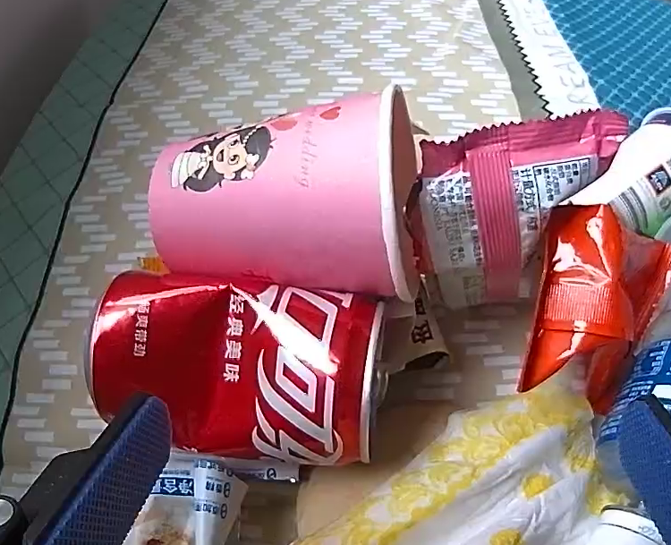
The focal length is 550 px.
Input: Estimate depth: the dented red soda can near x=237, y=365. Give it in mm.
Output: 165 mm.
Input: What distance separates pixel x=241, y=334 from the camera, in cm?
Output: 17 cm.
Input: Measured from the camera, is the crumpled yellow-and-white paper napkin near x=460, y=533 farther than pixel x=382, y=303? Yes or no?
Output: No.
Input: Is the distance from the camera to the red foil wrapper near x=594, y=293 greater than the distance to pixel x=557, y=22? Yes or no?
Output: No.
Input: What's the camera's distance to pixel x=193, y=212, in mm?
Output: 174 mm.
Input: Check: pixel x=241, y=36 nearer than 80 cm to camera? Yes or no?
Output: Yes.
